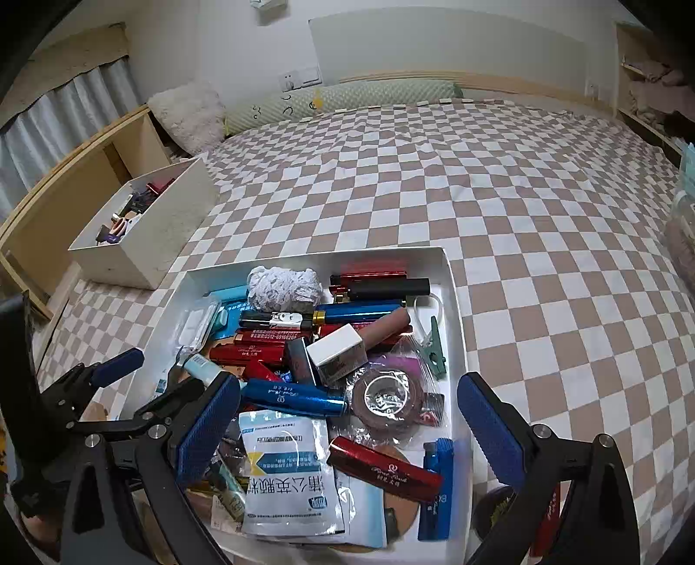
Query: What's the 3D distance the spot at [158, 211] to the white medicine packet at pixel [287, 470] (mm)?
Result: 437
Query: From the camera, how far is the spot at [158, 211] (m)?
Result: 0.353
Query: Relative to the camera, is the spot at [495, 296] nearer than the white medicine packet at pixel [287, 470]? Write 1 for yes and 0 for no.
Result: 0
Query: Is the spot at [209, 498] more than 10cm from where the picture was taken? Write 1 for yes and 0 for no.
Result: 1
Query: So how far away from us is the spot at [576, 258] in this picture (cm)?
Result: 24.5
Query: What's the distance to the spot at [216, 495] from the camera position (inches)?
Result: 5.5
